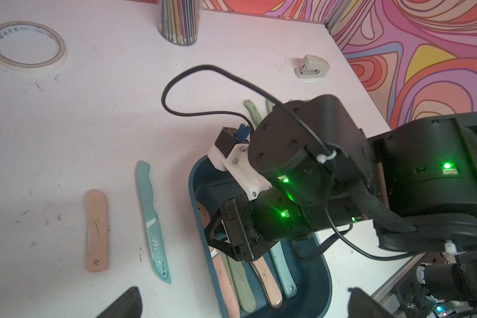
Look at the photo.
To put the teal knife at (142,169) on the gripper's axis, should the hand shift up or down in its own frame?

down

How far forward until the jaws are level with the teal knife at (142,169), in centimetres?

22.5 cm

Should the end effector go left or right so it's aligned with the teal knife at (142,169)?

left

